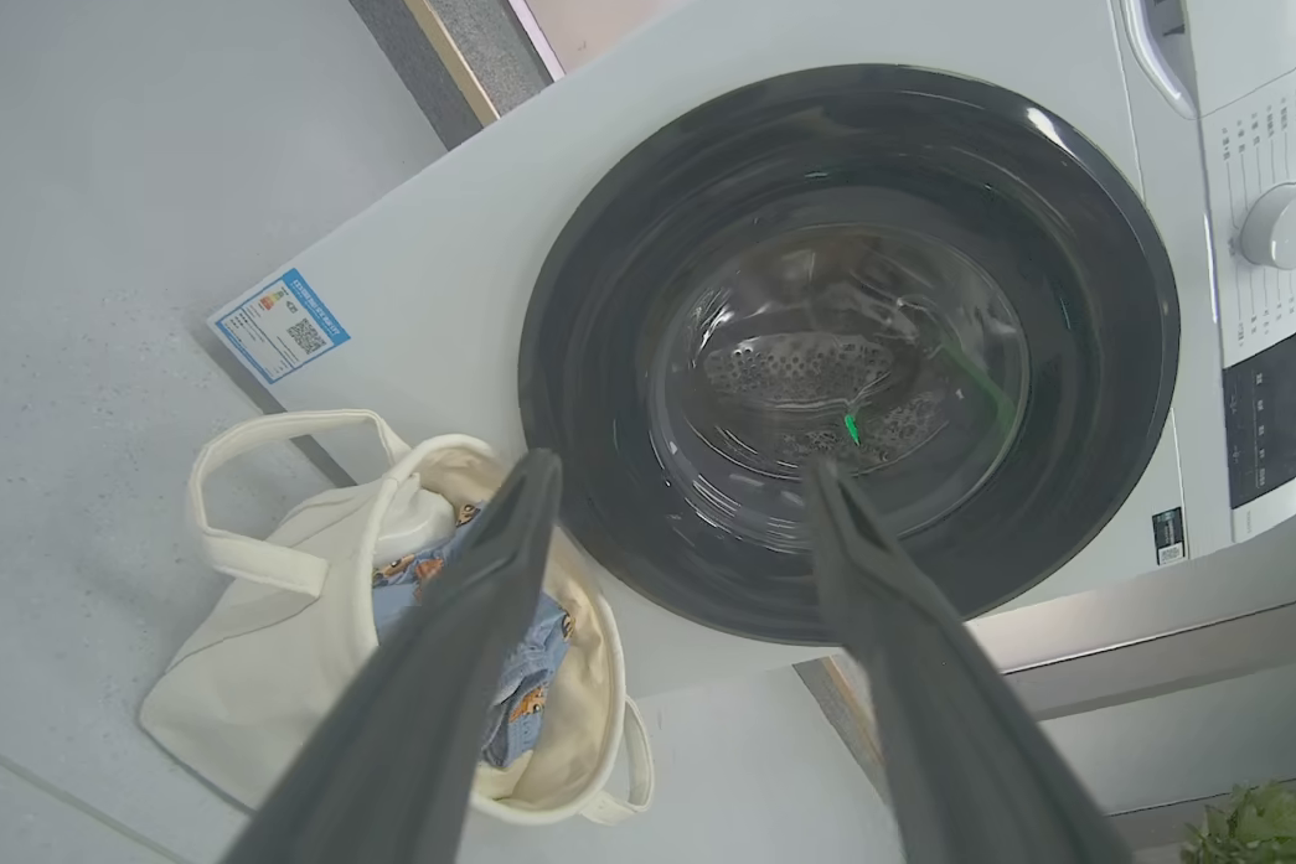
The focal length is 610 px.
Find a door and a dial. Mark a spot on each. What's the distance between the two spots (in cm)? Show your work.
Door: at (1096, 345), depth: about 44.4 cm
Dial: at (1282, 224), depth: about 39.0 cm
Offset in the image plane: about 12.3 cm
Depth offset = 44.4 - 39.0 = 5.4 cm
Straight-line distance = sqrt(offset in the image plane^2 + depth offset^2) = sqrt(12.3^2 + 5.4^2) = 13.4 cm
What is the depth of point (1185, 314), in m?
0.444
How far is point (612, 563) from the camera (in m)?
0.575
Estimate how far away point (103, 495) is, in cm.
44.0
